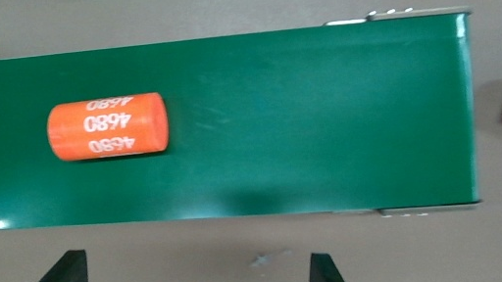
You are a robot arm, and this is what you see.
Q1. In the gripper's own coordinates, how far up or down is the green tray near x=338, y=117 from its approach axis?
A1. 4.9 cm up

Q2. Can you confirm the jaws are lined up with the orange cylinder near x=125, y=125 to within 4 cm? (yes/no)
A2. no

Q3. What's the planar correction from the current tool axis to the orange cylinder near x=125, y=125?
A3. 6.4 cm left, 4.5 cm up

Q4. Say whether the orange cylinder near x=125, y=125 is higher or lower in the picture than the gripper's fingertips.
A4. higher

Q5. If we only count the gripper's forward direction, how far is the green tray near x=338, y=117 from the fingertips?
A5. 14.4 cm

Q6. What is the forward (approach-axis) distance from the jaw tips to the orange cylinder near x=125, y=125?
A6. 12.4 cm

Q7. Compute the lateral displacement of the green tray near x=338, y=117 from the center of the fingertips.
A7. 10.1 cm right

